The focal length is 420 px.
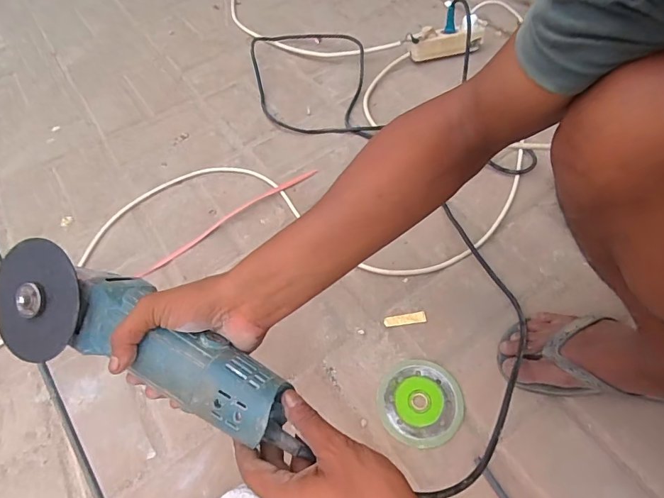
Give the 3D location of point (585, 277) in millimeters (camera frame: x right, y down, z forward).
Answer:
(365, 40, 605)

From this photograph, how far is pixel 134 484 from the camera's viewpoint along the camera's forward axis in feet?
1.667

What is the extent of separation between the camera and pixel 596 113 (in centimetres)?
22.5

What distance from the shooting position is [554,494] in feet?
1.523

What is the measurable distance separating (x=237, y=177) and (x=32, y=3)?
3.276 ft

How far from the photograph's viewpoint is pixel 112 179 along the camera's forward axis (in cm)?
82.0

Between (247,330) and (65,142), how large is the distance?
2.620 feet

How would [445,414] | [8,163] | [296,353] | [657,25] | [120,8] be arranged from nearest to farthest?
1. [657,25]
2. [445,414]
3. [296,353]
4. [8,163]
5. [120,8]

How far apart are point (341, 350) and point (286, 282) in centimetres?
26.3

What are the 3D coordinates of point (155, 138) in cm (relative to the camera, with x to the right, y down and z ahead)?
(-36.2, -22.6, 87.4)

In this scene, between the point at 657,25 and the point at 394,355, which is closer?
the point at 657,25

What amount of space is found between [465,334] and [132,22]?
121.6 cm

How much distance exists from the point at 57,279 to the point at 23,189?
0.616m

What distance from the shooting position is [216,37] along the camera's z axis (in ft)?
3.499

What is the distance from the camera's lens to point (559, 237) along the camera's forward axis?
65.3 centimetres

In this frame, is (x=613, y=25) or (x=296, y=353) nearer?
(x=613, y=25)

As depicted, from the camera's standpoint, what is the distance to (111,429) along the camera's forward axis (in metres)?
0.543

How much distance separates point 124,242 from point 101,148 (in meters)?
0.292

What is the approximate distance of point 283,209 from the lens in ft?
2.369

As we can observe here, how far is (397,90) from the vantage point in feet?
2.898

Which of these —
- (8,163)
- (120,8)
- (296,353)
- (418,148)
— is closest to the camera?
(418,148)

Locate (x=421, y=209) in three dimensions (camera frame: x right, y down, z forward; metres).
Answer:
(0.078, -0.034, 0.369)

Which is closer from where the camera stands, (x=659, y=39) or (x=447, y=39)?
(x=659, y=39)
